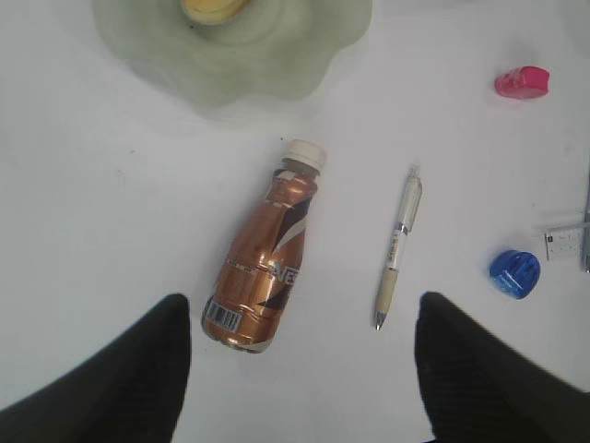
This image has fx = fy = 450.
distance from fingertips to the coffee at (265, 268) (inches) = 8.4
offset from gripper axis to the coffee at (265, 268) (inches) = 1.0 left; 3.5 down
